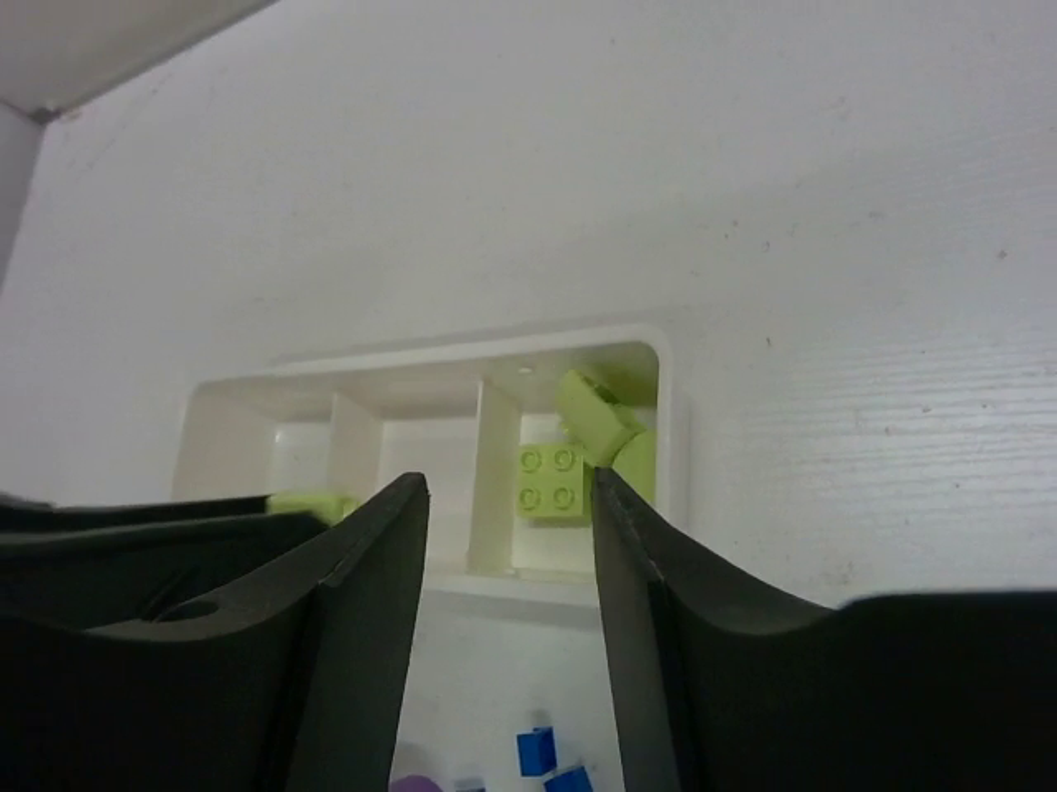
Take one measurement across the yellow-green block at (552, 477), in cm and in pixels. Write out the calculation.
Actual span ≈ 3.1 cm
Edges: (552, 444), (552, 518)
Apparent span = 518 - 444 = 74 px
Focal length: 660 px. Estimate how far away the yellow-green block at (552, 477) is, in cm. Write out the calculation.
Depth = focal length · actual span / apparent span = 660 · 3.1 / 74 = 27.6 cm
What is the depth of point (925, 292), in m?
0.248
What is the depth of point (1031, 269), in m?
0.233
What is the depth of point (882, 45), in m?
0.280
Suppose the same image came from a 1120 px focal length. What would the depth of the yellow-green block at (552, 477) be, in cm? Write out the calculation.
Depth = focal length · actual span / apparent span = 1120 · 3.1 / 74 = 46.9 cm
